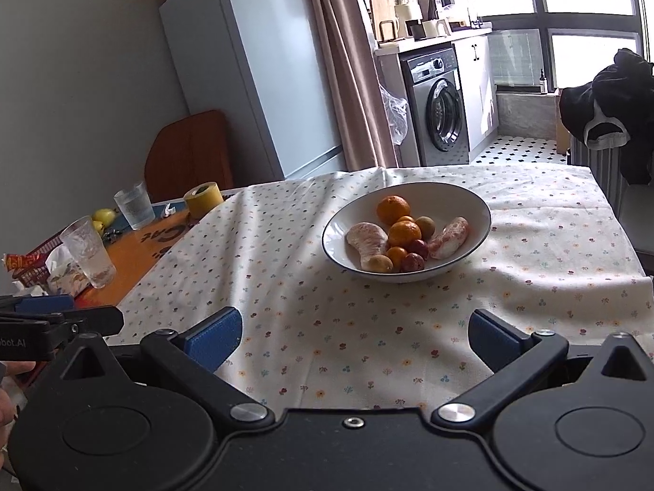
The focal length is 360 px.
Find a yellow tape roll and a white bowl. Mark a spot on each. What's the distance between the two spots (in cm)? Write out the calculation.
Yellow tape roll: at (205, 198), depth ≈ 68.7 cm
White bowl: at (442, 202), depth ≈ 47.1 cm
Gap in the image plane ≈ 42.8 cm
Depth gap = 68.7 - 47.1 = 21.6 cm
Straight-line distance = √(gap in the image plane² + depth gap²) = √(42.8² + 21.6²) = 47.9 cm
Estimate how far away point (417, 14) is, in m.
1.994
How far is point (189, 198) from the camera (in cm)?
68.6
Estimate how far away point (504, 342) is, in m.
0.101
